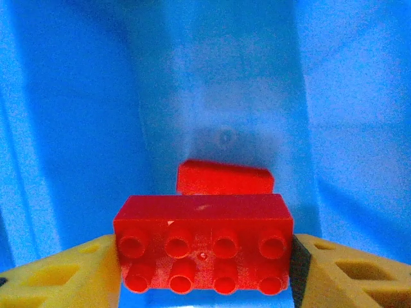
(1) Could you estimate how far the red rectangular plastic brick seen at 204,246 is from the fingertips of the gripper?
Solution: 7 millimetres
